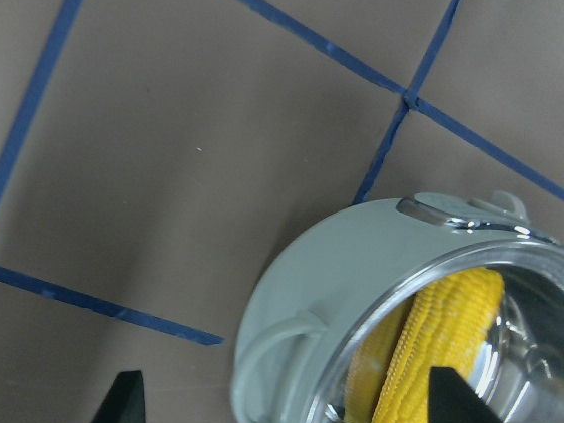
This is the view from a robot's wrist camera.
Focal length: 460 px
Input: Still short of the corn near (451, 316) after the jaws advance 0.2 m straight ahead?
Output: No.
Input: How far should the hand move laterally to line up with the corn near (451, 316), in m? A rough figure will do.
Output: 0.13 m to the right.
